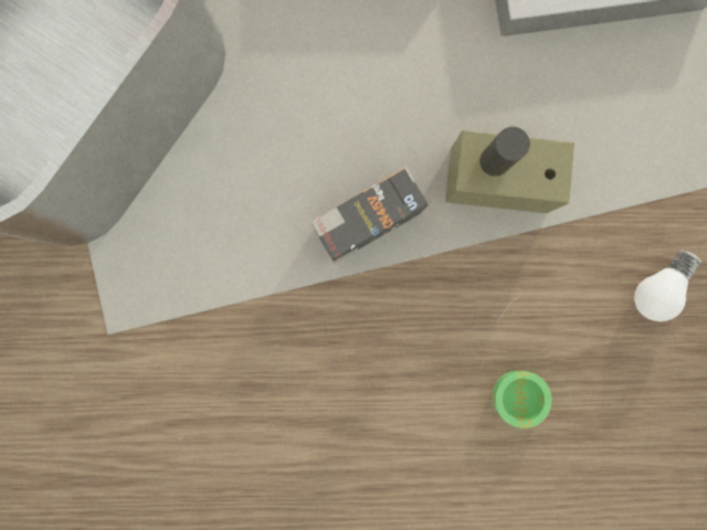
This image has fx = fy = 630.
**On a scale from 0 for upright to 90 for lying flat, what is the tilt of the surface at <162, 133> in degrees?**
about 0°

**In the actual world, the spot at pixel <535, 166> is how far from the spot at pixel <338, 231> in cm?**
about 11.2 centimeters

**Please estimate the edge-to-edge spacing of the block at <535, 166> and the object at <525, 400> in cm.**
about 9.4 centimeters

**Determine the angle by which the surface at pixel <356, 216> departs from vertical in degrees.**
about 90°

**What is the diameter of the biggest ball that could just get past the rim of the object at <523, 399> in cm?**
about 2.4 centimeters

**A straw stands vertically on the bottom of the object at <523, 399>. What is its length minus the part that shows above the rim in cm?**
about 1.0 centimeters

